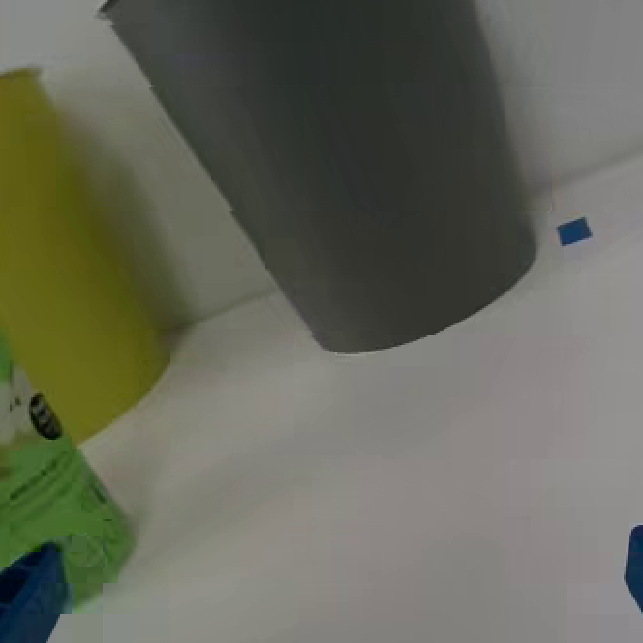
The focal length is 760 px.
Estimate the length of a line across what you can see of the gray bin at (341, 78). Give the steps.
Actual span ≈ 16.5 cm
Opposite edges: (222, 190), (485, 43)
Span in pixels = sqrt((485 - 222)^2 + (190 - 43)^2) = 301 px
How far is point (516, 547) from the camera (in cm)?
25.5
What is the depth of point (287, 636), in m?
0.263
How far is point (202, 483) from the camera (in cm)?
38.9
